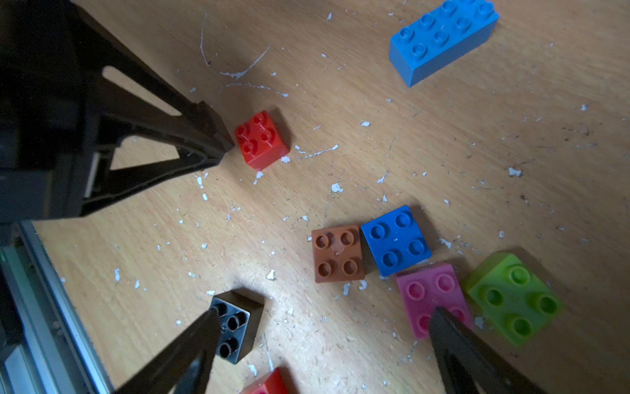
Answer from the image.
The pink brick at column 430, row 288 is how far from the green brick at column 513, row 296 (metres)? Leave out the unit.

0.041

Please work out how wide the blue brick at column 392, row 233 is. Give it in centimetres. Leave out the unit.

3.1

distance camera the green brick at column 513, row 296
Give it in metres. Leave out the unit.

0.116

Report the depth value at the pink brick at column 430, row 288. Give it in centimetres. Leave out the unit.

12.5

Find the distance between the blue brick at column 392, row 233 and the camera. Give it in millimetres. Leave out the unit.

135

